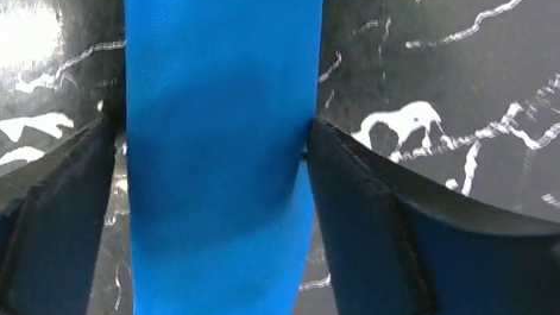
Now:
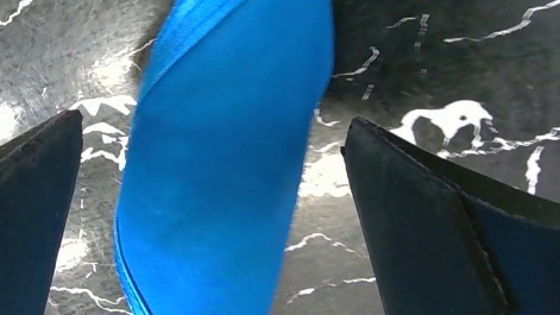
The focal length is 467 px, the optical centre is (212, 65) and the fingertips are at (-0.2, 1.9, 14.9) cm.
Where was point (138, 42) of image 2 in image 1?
[74, 51]
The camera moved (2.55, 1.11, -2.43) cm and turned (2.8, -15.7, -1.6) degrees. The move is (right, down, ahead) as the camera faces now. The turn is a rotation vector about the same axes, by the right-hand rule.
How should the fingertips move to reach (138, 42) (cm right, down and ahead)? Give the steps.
Same point in image 1: (74, 51)
Lens distortion: small
Without the rotation = (74, 51) rotated by (-2.8, 15.7, 1.6) degrees = (206, 72)
Parallax in x = 206 - 138 = 68 px
Pixels from centre = 206 - 212 = -6 px
Depth = (focal length · move right - pixels from centre · move ahead) / parallax = (467 · 2.55 - (-6) · (-2.43)) / 68 = (1190.85 - 14.58) / 68 = 1176.27 / 68 = 17.3 cm
Right of the camera = (x - centre x) · depth / focal length = (138 - 212) · 17.3 / 467 = -2.7 cm
Down from the camera = (y - centre y) · depth / focal length = (42 - 65) · 17.3 / 467 = -0.9 cm
Offset = (right, down, depth) - fingertips = (-2.7, -0.9, 17.3) - (-0.2, 1.9, 14.9) = (-2.5, -2.8, 2.4) cm
Would closing now pinch that exact spot? no
